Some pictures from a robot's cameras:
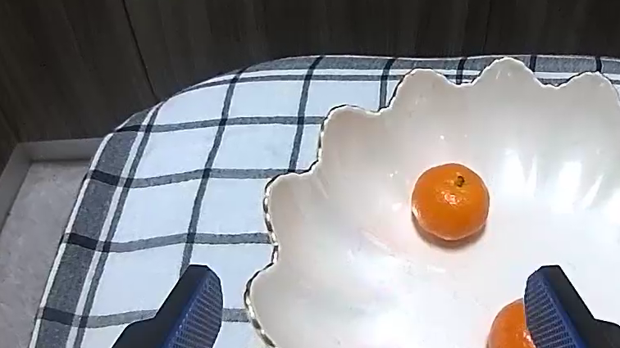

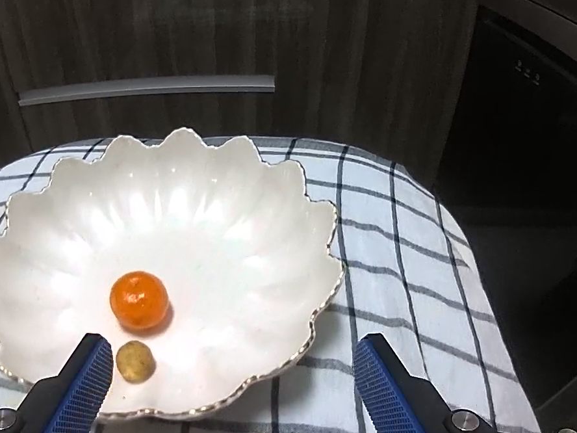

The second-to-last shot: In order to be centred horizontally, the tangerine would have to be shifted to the left.
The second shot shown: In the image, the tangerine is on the left.
